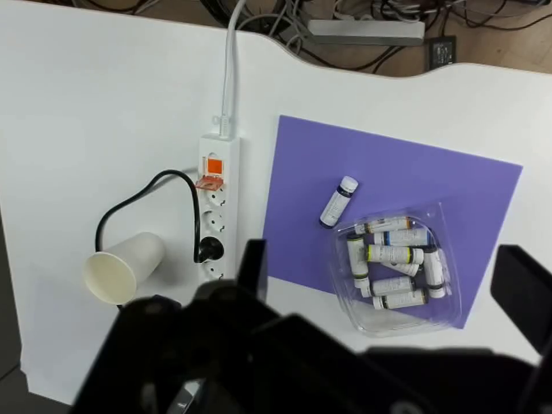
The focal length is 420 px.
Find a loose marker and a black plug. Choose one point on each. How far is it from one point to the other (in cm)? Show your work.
Loose marker: at (338, 202), depth ~ 59.5 cm
Black plug: at (211, 248), depth ~ 64.6 cm
Offset across the image ~ 20.3 cm
Depth offset = 64.6 - 59.5 = 5.1 cm
Total distance = sqrt(offset across the image**2 + depth offset**2) = sqrt(20.3**2 + 5.1**2) = 20.9 cm
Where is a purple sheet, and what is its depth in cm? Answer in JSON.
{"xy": [301, 155], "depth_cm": 60.6}
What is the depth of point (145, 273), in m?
0.66
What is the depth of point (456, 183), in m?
0.57
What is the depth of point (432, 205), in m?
0.59
